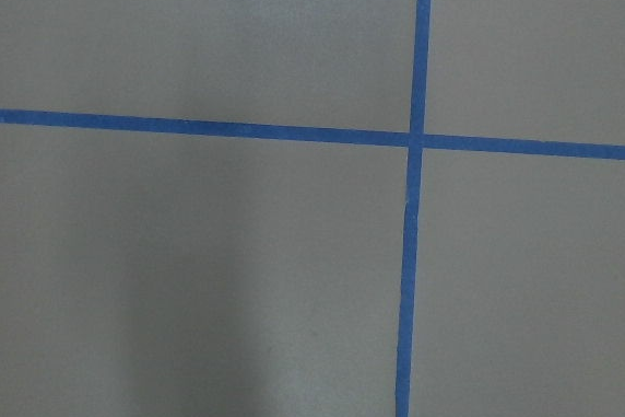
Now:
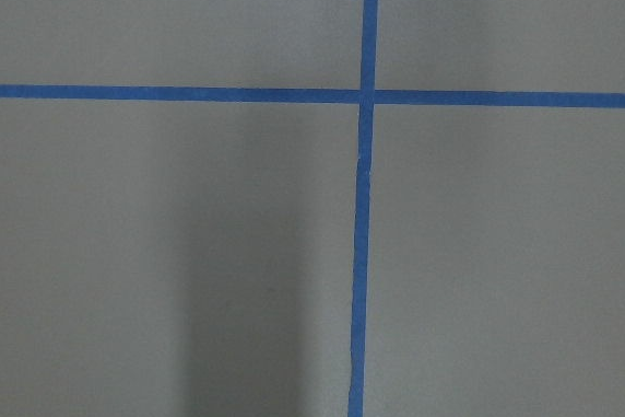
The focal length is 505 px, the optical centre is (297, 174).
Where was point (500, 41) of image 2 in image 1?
[547, 90]
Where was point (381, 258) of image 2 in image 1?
[427, 303]
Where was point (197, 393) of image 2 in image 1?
out of view
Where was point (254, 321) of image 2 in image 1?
[297, 366]
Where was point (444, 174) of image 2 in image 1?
[490, 220]
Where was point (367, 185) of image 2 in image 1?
[415, 229]
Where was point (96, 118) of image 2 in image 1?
[131, 153]
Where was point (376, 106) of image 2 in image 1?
[425, 150]
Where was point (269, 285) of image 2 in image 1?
[313, 329]
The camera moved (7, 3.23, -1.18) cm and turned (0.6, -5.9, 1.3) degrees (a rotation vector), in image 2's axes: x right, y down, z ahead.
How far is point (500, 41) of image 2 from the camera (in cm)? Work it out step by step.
Match in image 1: (547, 90)
Lens distortion: small
With the camera's turn undone = (547, 90) rotated by (-0.6, 5.9, -1.3) degrees = (613, 84)
Disparity in x = 613 - 500 = 113 px
Pixels from centre = 613 - 297 = 316 px
Depth = (focal length × move right - pixels from centre × move ahead) / disparity = (505 × 7 - 316 × (-1.18)) / 113 = (3535 - (-372.88)) / 113 = 3907.88 / 113 = 34.6 cm
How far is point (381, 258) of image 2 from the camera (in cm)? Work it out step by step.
Match in image 1: (427, 303)
Lens distortion: small
With the camera's turn undone = (427, 303) rotated by (-0.6, 5.9, -1.3) degrees = (488, 309)
Disparity in x = 488 - 381 = 107 px
Pixels from centre = 488 - 297 = 191 px
Depth = (focal length × move right - pixels from centre × move ahead) / disparity = (505 × 7 - 191 × (-1.18)) / 107 = (3535 - (-225.38)) / 107 = 3760.38 / 107 = 35.1 cm
